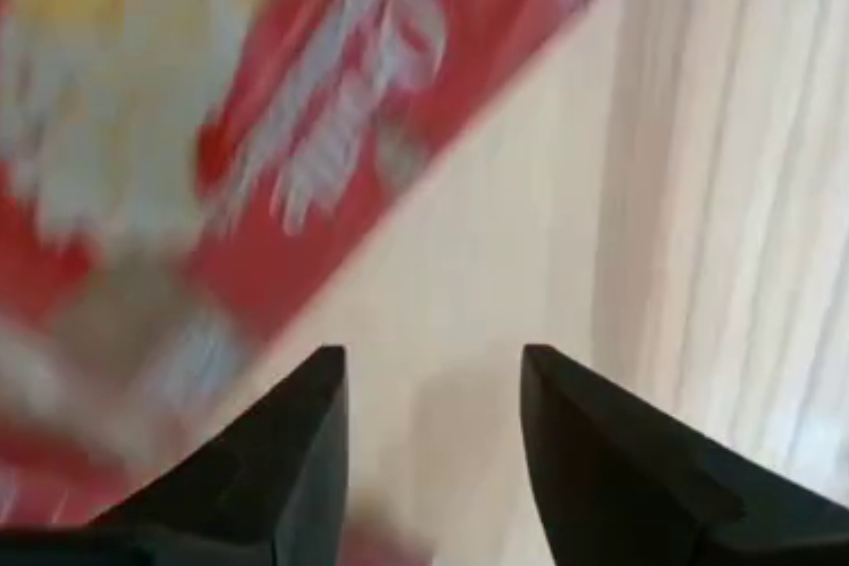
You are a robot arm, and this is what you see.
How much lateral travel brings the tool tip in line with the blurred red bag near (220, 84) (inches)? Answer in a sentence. Measured left/right from the fingertips, the blurred red bag near (220, 84) sits 1.6 inches to the left.
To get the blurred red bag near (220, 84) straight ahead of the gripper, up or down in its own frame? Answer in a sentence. To aim directly at the blurred red bag near (220, 84), the end effector must shift, in its own frame, up.
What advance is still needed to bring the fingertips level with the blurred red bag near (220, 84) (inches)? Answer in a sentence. Moving straight along its axis, the tool tip reaches the level of the blurred red bag near (220, 84) after 1.9 inches.
